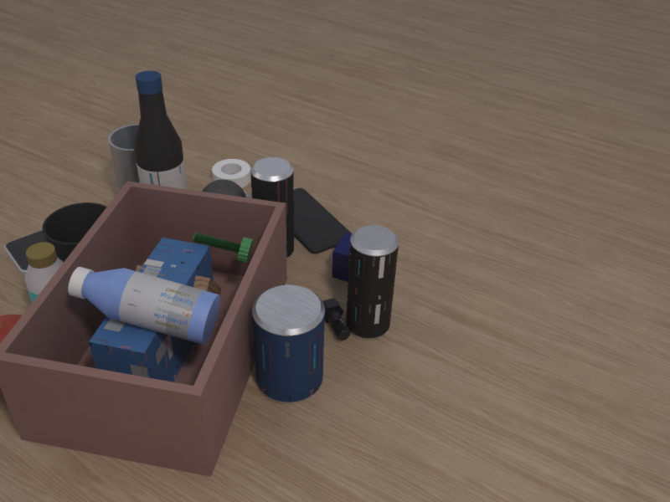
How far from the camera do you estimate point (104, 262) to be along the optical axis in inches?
32.66

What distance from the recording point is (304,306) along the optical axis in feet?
2.394

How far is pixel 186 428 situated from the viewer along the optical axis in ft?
2.157

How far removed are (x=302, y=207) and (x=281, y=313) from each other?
0.343m

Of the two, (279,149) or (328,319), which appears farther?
(279,149)

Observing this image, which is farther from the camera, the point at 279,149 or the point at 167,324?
the point at 279,149

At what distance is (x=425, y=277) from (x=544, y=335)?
167 mm

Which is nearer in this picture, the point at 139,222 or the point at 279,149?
the point at 139,222

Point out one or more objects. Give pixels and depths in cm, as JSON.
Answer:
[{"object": "phone", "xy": [315, 224], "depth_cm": 101.0}, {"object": "bolt", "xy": [336, 318], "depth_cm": 84.7}]

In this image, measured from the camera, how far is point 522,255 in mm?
982

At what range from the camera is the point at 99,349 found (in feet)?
2.317

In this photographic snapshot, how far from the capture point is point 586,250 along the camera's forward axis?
3.263 ft

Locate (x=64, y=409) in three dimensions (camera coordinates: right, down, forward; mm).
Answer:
(-254, 149, 677)

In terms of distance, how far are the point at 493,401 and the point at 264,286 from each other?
0.281m

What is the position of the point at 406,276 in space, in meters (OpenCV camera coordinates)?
(0.094, 0.033, 0.940)

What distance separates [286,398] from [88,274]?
0.239 meters

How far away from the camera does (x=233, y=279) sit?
922 mm

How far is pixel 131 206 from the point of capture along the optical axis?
880 mm
